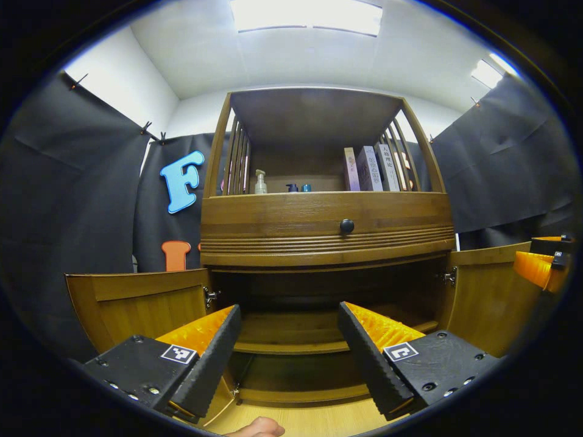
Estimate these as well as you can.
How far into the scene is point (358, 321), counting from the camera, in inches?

about 4.1 inches

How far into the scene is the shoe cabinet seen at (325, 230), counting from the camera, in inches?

about 12.1 inches

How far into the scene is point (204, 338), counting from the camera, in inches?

about 3.2 inches

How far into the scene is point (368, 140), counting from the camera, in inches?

about 25.9 inches

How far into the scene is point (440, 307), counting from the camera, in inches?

about 11.9 inches

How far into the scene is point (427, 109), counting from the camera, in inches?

about 57.3 inches

